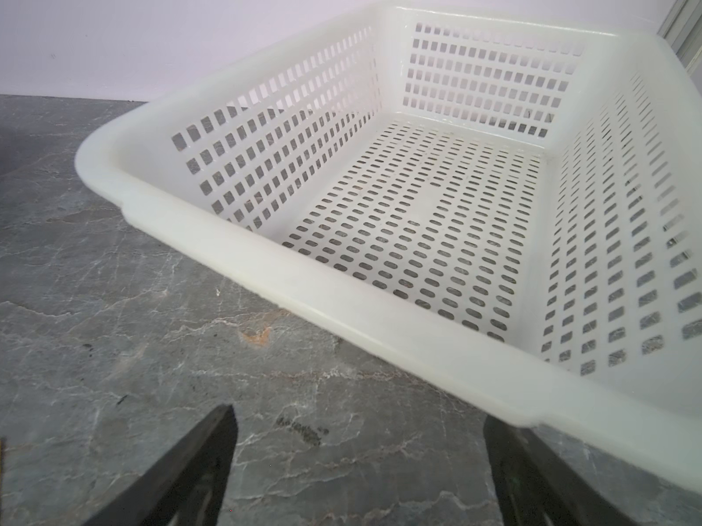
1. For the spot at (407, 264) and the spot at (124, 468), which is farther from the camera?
The spot at (407, 264).
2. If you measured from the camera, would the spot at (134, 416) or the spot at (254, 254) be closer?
The spot at (254, 254).
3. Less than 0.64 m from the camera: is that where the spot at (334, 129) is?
Yes.
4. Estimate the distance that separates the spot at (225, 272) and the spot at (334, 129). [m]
About 0.218 m.
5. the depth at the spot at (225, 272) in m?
About 0.097 m.
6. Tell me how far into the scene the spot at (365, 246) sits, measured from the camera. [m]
About 0.227 m.
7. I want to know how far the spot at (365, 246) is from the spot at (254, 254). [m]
About 0.136 m.
